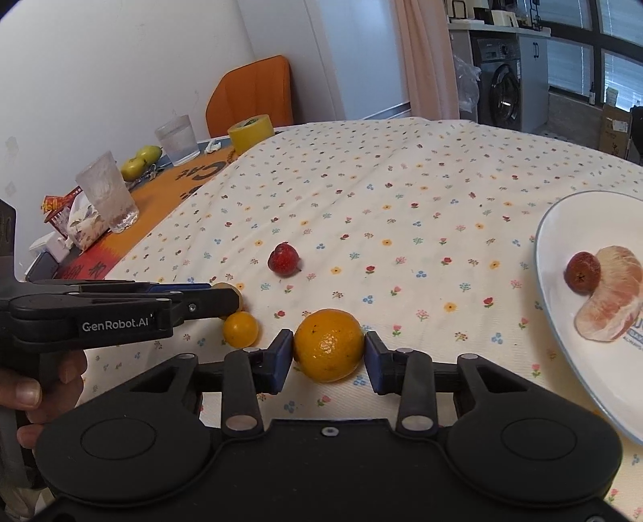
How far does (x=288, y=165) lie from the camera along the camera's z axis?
39.5 centimetres

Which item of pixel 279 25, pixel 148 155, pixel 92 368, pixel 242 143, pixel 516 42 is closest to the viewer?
pixel 92 368

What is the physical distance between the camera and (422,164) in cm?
31.7

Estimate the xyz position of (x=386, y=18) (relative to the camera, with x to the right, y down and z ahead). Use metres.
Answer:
(0.196, -0.879, 0.781)

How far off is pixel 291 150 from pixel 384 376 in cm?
40.4

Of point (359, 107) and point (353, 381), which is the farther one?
point (359, 107)

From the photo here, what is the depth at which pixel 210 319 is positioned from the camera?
0.713 ft

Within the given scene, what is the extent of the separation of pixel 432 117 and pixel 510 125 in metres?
0.886

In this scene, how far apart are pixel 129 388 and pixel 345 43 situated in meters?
1.034

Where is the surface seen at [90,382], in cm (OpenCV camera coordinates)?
(-22.0, 10.7, 19.1)

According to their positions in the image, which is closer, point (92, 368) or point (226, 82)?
point (92, 368)

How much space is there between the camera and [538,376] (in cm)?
12.6

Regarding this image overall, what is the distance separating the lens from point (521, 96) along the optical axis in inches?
56.62

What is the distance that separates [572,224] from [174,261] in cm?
36.4

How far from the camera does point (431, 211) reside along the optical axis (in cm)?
25.1

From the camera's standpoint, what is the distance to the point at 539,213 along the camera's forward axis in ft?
0.706

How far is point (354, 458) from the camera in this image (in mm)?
47

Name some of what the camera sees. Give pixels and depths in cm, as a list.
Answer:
- small orange fruit [240, 329]: 18.7 cm
- orange chair [251, 94]: 100.7 cm
- white plate [543, 249]: 14.6 cm
- red fruit [284, 259]: 22.5 cm
- tissue pack [82, 223]: 40.0 cm
